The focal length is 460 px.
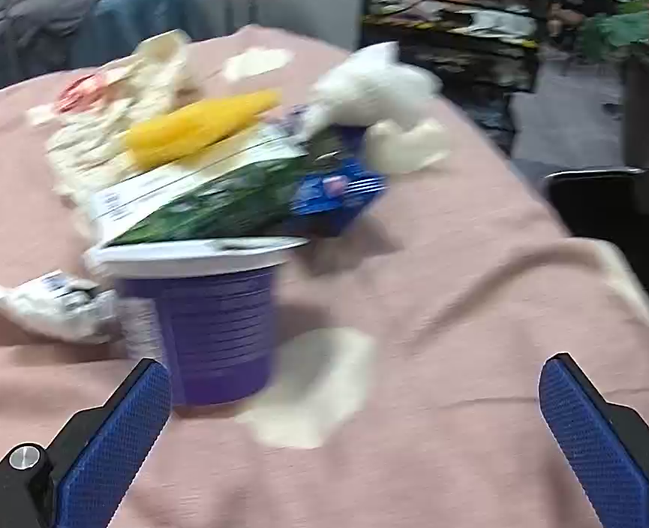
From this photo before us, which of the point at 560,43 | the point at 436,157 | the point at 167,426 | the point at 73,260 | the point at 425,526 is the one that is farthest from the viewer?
the point at 560,43

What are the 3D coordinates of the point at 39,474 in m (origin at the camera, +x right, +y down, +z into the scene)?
(-0.052, 0.039, 0.066)

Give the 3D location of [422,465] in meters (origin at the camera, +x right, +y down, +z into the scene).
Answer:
(0.030, 0.066, 0.137)

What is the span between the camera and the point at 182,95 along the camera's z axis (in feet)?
1.155

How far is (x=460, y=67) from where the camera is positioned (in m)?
0.709

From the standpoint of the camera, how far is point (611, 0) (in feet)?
8.483

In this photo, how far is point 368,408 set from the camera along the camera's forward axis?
161mm

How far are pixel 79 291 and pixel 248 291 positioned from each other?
9.6 cm

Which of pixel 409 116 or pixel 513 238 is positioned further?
pixel 409 116

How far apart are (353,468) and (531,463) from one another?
0.059 meters

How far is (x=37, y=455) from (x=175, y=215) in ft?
0.557

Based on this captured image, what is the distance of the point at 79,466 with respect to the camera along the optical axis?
0.072 metres

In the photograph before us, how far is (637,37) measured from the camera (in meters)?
1.500

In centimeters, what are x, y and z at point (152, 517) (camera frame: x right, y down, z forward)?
(-5.8, 8.5, 13.0)

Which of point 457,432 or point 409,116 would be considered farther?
point 409,116

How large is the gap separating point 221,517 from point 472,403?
0.094m

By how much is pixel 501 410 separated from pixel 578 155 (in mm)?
2204

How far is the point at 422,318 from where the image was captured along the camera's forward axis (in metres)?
0.188

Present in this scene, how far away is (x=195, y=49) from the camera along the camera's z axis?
42.1 cm

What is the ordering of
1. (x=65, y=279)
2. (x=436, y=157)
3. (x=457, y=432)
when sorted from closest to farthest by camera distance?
1. (x=457, y=432)
2. (x=65, y=279)
3. (x=436, y=157)

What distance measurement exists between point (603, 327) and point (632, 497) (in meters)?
0.144

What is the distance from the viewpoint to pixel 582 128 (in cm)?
218.4

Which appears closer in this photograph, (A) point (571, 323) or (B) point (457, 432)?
(B) point (457, 432)
